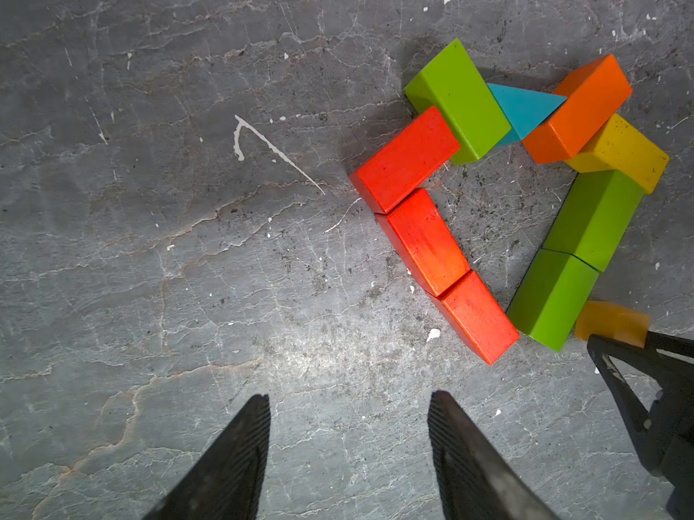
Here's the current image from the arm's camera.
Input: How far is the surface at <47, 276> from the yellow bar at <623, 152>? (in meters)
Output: 0.371
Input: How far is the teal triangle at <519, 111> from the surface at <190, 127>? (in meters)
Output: 0.199
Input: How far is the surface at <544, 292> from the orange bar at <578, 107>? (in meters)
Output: 0.114
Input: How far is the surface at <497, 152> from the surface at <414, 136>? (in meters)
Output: 0.081
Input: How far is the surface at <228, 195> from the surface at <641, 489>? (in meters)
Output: 0.444
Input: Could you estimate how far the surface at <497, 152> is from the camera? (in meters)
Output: 0.207
